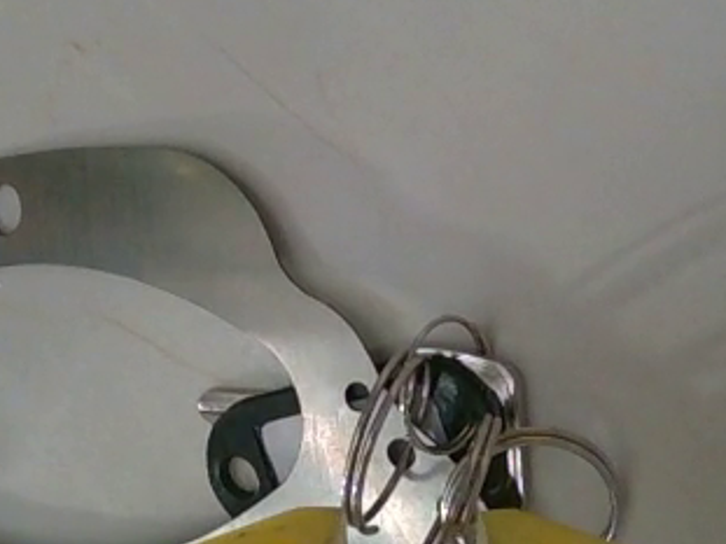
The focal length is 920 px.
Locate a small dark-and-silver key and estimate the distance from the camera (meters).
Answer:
[465,407], 0.126 meters

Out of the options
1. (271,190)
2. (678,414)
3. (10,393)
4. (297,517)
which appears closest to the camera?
(297,517)

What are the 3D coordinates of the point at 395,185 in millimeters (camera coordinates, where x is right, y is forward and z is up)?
(5, 129, 12)

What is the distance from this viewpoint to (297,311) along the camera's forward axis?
0.14 m

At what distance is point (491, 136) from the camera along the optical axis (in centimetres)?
12.2

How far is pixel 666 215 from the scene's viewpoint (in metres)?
0.11

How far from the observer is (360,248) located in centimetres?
13.3

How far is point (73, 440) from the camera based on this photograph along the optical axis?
0.16m

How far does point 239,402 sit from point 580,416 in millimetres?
53

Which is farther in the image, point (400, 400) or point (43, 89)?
point (43, 89)

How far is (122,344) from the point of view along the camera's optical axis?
155 mm

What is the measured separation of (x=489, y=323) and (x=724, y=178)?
0.04 meters

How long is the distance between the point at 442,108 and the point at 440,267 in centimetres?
2.2

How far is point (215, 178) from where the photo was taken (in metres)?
0.14

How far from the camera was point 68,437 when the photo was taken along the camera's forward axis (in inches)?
6.41

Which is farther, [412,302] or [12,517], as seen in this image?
[12,517]

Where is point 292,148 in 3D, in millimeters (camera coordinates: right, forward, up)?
(-10, 136, 18)
